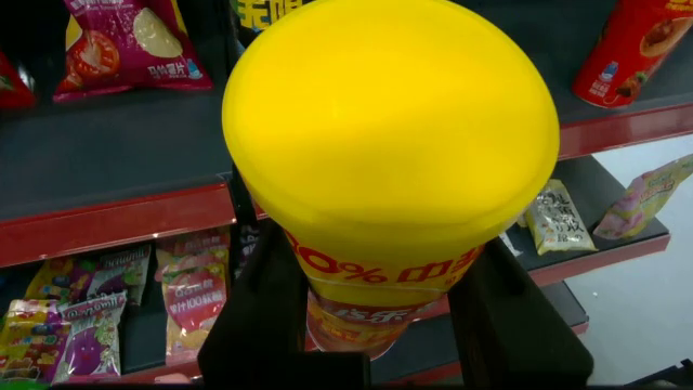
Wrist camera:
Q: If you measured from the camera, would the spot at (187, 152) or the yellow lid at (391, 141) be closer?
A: yellow lid at (391, 141)
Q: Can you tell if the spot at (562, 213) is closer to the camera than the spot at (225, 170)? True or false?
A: false
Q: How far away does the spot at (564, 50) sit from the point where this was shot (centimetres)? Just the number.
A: 47.3
